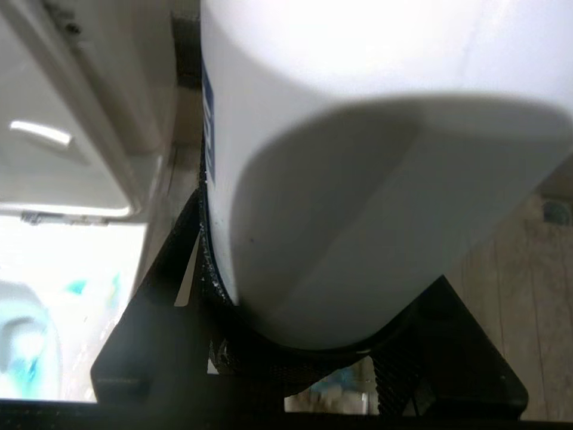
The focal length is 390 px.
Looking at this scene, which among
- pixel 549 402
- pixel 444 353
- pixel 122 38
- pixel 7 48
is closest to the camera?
pixel 444 353

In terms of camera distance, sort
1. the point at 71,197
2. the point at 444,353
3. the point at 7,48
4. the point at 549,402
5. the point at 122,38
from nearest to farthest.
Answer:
1. the point at 444,353
2. the point at 7,48
3. the point at 122,38
4. the point at 71,197
5. the point at 549,402

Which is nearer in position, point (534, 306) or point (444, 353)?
point (444, 353)

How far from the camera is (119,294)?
1.396 ft

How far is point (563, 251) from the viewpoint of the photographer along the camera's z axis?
0.94 metres

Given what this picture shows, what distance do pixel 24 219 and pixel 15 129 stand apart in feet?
0.62

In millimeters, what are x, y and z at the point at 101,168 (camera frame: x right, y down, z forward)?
(-169, -43, 335)

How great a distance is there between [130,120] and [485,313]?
82.9cm

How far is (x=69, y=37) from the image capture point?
0.808 ft

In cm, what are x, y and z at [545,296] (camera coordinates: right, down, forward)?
(57.6, 18.2, 89.8)

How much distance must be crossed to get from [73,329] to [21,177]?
179mm

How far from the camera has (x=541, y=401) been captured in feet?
2.65

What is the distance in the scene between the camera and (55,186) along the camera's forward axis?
36.0 cm

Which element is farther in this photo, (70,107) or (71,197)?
(71,197)

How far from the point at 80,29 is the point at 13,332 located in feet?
1.72

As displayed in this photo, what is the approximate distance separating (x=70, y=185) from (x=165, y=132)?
139mm

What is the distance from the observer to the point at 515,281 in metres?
0.90

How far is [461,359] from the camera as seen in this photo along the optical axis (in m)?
0.07

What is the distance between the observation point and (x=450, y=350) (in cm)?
7.5

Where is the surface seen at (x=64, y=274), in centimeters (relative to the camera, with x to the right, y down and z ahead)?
(-25.8, 6.9, 42.2)

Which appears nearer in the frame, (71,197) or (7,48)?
(7,48)

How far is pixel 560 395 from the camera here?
32.12 inches

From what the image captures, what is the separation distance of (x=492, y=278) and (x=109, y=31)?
90.3 cm
